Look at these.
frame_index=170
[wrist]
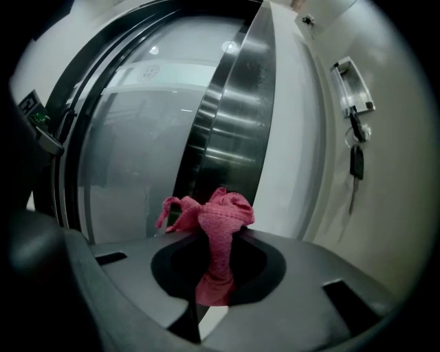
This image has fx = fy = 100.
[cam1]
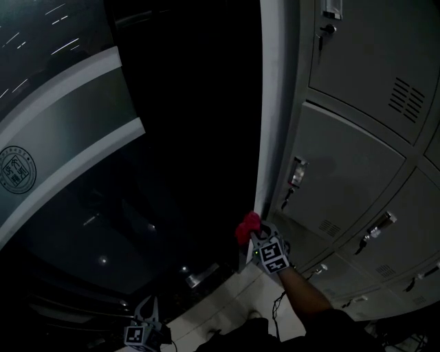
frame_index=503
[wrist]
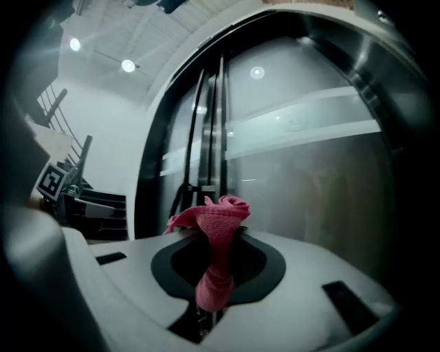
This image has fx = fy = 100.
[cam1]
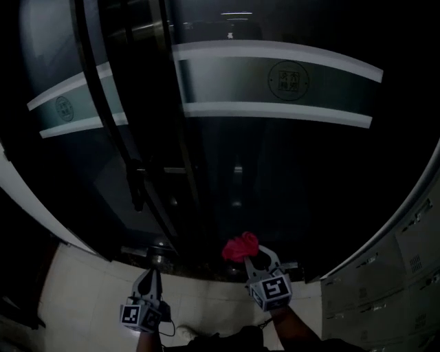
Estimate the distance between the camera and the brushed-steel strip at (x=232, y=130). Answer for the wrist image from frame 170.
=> 5.3 in
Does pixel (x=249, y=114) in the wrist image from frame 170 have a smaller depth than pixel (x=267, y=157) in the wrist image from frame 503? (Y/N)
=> Y
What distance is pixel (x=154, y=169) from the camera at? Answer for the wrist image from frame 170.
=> 13.5 in
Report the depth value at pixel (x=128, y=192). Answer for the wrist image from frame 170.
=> 13.2 in
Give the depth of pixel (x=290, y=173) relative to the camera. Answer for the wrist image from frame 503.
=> 13.2 in
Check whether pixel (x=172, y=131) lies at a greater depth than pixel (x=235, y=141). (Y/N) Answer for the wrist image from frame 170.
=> Y
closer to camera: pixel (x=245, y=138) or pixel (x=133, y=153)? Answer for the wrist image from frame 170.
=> pixel (x=245, y=138)
